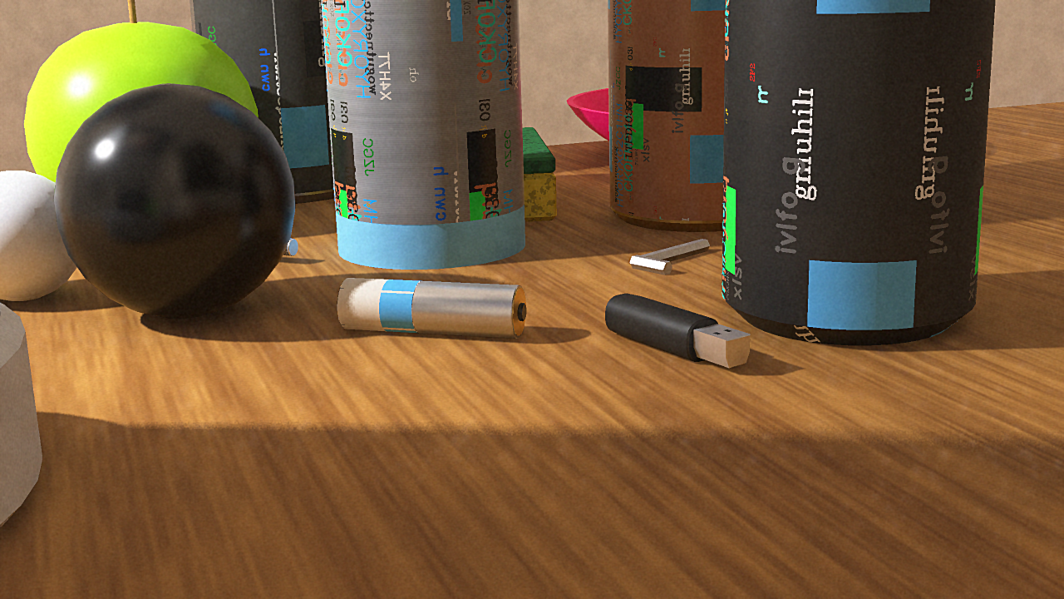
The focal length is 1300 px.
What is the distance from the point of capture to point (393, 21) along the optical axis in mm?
407

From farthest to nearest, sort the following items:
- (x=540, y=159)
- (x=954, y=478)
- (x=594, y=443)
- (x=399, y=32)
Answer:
(x=540, y=159)
(x=399, y=32)
(x=594, y=443)
(x=954, y=478)

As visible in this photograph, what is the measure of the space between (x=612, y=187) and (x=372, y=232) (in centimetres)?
10.5

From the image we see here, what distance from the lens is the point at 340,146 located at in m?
0.432

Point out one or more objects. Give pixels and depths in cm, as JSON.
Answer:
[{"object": "ball", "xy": [174, 200], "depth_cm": 34.2}, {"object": "plug", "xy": [676, 330], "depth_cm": 32.6}]

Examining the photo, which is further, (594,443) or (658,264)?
(658,264)

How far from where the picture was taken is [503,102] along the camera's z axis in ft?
1.403

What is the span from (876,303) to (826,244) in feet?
0.064

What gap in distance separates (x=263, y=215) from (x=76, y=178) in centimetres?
5.0

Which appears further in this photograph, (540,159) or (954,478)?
(540,159)

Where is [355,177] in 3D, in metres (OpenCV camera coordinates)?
(-0.058, -0.040, 0.428)

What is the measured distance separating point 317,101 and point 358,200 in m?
0.120

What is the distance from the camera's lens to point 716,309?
373 millimetres

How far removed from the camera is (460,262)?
1.409ft

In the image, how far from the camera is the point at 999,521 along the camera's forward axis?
234 mm

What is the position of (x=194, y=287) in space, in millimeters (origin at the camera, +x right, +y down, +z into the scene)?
(-92, -3, 355)

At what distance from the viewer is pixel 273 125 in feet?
1.741

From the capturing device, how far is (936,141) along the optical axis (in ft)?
1.046
